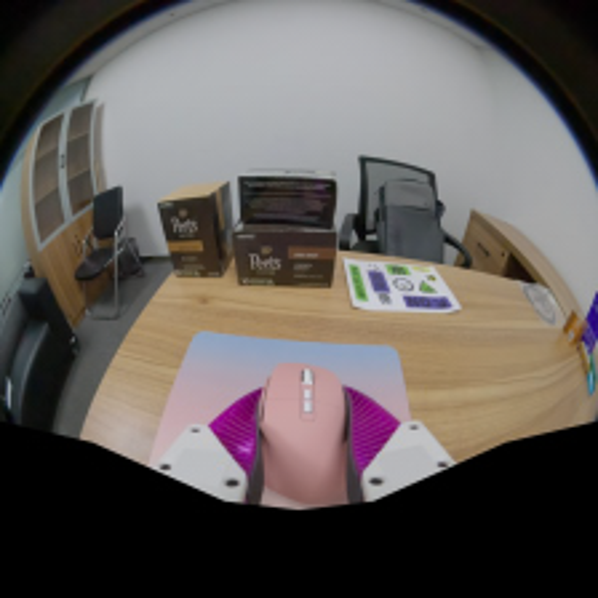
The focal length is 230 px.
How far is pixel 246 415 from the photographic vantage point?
111 millimetres

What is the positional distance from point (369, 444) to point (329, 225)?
11.13 inches

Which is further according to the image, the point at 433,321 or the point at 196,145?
the point at 196,145

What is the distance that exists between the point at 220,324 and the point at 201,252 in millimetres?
133

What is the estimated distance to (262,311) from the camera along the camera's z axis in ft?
1.08

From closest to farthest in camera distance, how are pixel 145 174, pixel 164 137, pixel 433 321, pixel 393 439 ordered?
1. pixel 393 439
2. pixel 433 321
3. pixel 164 137
4. pixel 145 174

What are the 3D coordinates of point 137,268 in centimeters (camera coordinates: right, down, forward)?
(-144.1, -26.8, 169.9)

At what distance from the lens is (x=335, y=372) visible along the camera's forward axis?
252mm

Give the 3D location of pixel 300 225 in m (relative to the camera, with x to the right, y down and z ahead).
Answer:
(0.001, -0.102, 0.318)

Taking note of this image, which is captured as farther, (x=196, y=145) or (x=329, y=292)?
(x=196, y=145)

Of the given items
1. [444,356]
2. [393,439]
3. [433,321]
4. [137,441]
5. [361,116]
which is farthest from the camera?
[361,116]

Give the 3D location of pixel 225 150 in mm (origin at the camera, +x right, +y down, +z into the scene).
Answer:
(-486, -971, 1256)

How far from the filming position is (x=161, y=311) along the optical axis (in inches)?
12.72

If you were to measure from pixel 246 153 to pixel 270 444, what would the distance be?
5.174 ft

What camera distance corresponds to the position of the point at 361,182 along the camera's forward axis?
99.1 centimetres

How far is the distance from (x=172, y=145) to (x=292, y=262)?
1624 millimetres

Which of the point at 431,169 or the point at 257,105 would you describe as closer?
the point at 257,105

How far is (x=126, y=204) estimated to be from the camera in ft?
4.84

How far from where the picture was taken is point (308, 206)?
0.984 feet

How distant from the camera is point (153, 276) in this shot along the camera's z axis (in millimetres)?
1668

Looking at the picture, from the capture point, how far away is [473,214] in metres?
0.99

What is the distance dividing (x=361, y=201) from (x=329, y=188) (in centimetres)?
84.2

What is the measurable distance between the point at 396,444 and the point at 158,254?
2.19 metres
